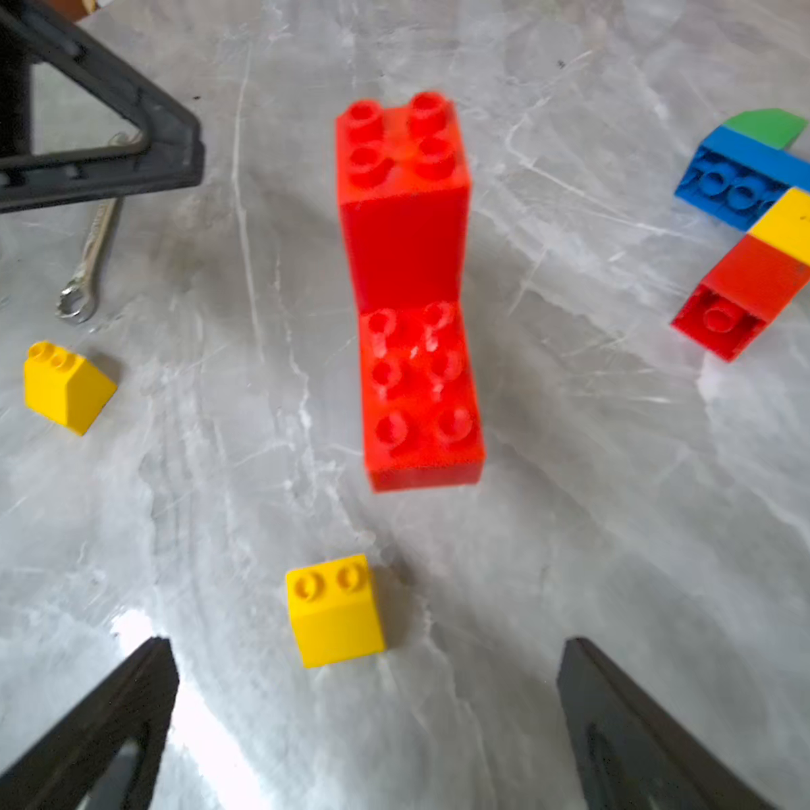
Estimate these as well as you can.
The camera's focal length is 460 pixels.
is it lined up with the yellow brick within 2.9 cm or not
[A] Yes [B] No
B
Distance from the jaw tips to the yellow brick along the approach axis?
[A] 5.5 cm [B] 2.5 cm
A
